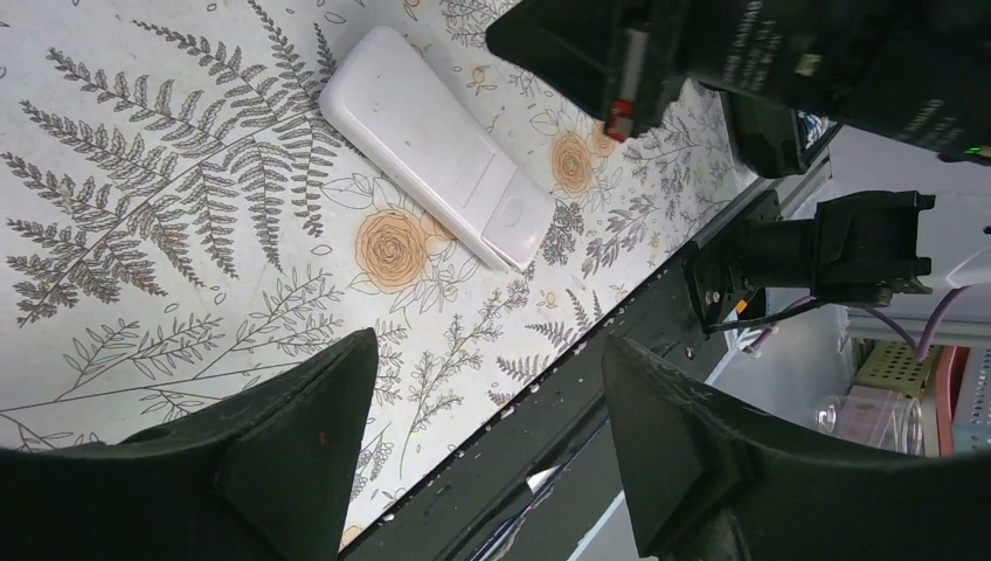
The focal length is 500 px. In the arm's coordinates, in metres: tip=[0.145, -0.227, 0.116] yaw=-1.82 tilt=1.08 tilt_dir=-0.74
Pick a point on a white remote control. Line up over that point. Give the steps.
White remote control: at (390, 105)
Spot straight below the gripper: (338, 329)
Offset right in the image ≈ 0.014 m
Offset up in the image ≈ 0.102 m
Image right, in the arm's axes = (cos(yaw), sin(yaw)) = (cos(-1.82), sin(-1.82)) = (-0.247, -0.969)
Image up, in the arm's axes = (-sin(yaw), cos(yaw)) = (0.969, -0.247)
Move = offset right × image right + offset up × image up = 0.014 × (-0.247, -0.969) + 0.102 × (0.969, -0.247) = (0.095, -0.039) m
Goal = tip + move = (0.145, -0.227) + (0.095, -0.039) = (0.240, -0.266) m
Length of the move = √(0.095² + (-0.039)²) = 0.103 m
Lined up before the move (within 0.02 m)? 0.103 ≥ 0.02, so no
